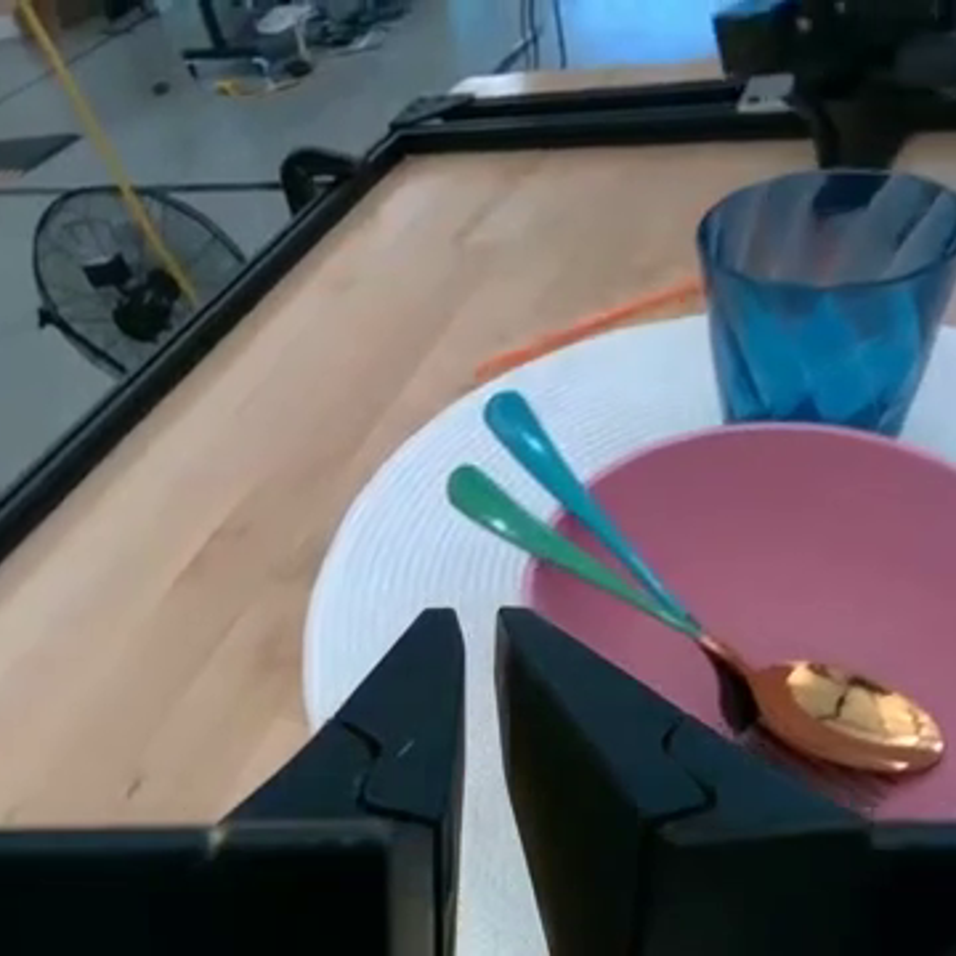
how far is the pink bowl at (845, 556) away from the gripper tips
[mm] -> 228 mm
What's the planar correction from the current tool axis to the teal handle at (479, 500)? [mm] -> right: 17 mm / down: 41 mm
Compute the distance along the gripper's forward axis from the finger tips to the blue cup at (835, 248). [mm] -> 248 mm
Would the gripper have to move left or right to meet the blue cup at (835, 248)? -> right
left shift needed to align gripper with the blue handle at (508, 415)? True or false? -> false
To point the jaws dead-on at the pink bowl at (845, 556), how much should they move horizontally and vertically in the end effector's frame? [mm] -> right: 142 mm / down: 64 mm
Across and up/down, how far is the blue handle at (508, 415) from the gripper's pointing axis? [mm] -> right: 29 mm / down: 20 mm
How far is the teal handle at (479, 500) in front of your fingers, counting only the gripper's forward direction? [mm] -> 158 mm
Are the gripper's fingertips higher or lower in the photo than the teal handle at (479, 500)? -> lower
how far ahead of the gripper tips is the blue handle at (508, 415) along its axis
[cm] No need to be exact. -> 18 cm
